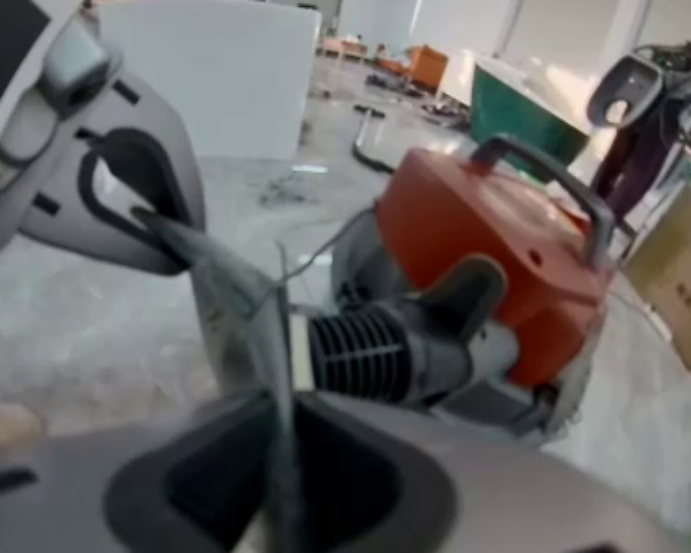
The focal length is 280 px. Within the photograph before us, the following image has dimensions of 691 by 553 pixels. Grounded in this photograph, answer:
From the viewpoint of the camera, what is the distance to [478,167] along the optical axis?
0.780 feet

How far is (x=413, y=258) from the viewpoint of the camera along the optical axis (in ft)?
0.626

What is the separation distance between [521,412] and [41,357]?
714 mm

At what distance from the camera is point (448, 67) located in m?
3.387

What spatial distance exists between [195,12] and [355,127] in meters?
1.195

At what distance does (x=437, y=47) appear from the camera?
4048 millimetres

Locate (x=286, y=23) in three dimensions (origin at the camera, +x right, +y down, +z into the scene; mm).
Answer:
(-156, -841, 704)

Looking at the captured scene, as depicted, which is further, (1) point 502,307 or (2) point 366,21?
(2) point 366,21

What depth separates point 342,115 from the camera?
69.63 inches

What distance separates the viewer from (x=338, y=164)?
1.187m

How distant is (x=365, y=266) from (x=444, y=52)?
220.02 inches

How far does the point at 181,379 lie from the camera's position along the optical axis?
0.429m

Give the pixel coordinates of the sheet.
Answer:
[244, 320]

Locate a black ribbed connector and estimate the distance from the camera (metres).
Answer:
(372, 349), 0.137 metres

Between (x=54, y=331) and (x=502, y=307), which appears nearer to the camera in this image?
(x=502, y=307)

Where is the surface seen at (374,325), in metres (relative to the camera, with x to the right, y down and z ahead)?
(0.015, 0.026, 0.148)

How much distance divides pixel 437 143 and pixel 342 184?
119.6cm

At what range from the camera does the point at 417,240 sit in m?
0.189

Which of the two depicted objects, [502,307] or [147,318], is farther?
[147,318]
